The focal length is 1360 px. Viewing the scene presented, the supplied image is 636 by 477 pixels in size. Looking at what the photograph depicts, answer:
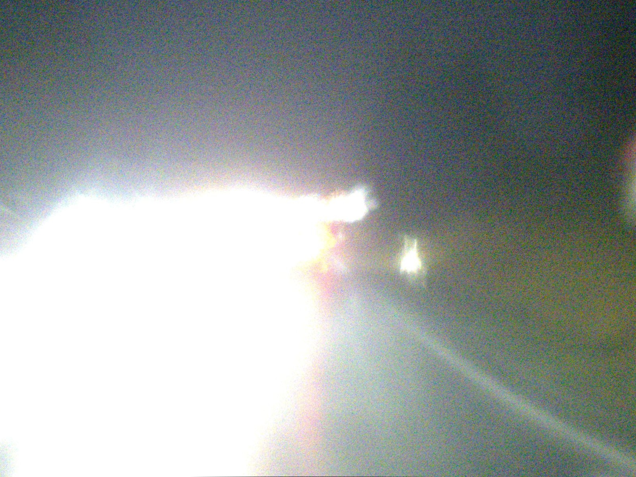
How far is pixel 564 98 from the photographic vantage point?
45.3ft

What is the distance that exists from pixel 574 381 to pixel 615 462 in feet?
16.6

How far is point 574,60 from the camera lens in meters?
13.8

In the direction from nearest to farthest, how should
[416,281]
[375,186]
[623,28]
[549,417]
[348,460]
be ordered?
[348,460] < [549,417] < [623,28] < [416,281] < [375,186]

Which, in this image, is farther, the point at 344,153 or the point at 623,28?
the point at 344,153

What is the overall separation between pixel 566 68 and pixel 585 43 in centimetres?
33

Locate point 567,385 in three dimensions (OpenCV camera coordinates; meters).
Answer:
(2.38, 1.39, 13.02)

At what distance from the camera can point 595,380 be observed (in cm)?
1330

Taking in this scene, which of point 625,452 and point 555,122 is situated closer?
point 625,452

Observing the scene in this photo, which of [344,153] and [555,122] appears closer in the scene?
[555,122]

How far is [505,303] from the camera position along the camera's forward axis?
85.7 ft

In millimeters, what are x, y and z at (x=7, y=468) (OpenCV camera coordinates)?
(-2038, 1495, 8920)

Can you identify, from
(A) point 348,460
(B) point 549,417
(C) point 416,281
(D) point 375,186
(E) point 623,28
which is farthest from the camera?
(D) point 375,186

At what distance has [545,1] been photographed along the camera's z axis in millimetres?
13670

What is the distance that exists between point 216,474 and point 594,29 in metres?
7.31

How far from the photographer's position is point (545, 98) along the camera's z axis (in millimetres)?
13776

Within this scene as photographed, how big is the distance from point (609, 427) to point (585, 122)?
400 centimetres

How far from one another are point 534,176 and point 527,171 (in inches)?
4.7

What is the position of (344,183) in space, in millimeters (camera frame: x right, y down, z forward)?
(1481, -3094, 77101)

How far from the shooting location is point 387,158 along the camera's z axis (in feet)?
253

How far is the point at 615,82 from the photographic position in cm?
1377

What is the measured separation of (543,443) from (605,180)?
4.43 m

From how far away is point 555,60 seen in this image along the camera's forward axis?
45.2 feet
